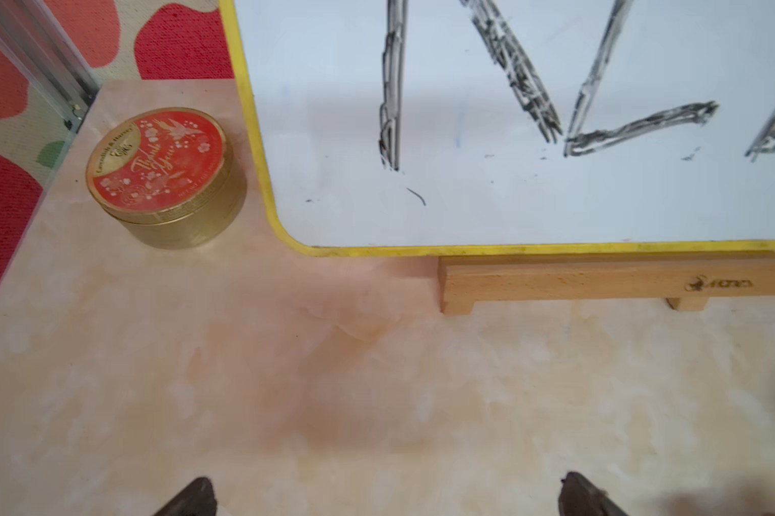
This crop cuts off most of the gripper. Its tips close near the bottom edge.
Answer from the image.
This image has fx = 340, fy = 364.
Relative to where the gripper currently aims, the round red-and-gold tin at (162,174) lies fifteen centimetres left and five centimetres up.
Distance from the claw tips to the low wooden stand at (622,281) is estimated at sixteen centimetres.
For the tool tip to get to the whiteboard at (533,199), move it eight centimetres right, five centimetres up and twelve centimetres forward.
